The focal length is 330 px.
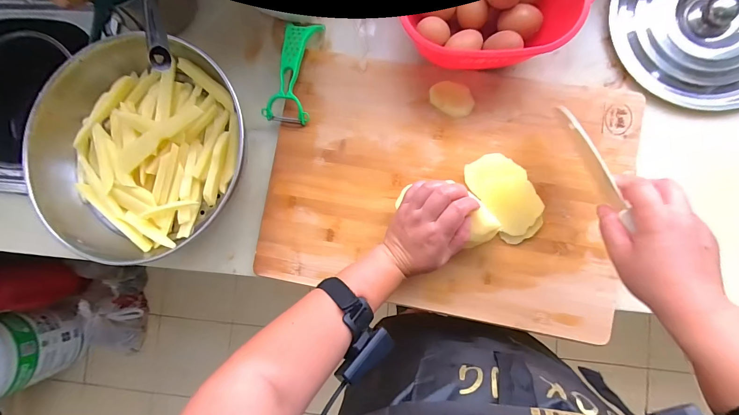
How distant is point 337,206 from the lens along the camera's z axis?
477 millimetres

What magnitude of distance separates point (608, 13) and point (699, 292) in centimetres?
39.8

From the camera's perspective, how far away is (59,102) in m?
0.46

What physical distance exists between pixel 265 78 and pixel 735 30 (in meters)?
0.66

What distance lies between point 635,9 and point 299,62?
0.48 m

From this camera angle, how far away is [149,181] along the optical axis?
0.47 meters

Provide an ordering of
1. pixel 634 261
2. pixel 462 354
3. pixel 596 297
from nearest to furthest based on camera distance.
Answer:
1. pixel 634 261
2. pixel 462 354
3. pixel 596 297

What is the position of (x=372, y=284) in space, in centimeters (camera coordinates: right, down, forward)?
(0.3, 8.5, 36.9)

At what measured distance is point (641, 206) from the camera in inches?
11.93

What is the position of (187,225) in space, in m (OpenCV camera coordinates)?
(-0.262, 0.026, 0.481)

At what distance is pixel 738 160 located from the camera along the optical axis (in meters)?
0.45

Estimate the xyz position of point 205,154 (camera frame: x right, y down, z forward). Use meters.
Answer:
(-0.236, -0.076, 0.480)

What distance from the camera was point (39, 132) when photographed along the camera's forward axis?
1.510 ft

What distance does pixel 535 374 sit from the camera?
13.15 inches

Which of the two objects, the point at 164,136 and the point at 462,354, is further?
the point at 164,136

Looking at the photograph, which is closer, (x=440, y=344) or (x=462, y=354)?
(x=462, y=354)

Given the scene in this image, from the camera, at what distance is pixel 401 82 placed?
1.568ft

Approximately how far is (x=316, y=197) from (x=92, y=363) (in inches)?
56.27

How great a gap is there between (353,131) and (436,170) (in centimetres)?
13.1

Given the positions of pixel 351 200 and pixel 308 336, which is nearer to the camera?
pixel 308 336

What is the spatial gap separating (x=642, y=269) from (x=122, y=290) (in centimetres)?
154.8

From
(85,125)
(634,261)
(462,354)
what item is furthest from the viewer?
(85,125)

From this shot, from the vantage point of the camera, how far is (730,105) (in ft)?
1.52
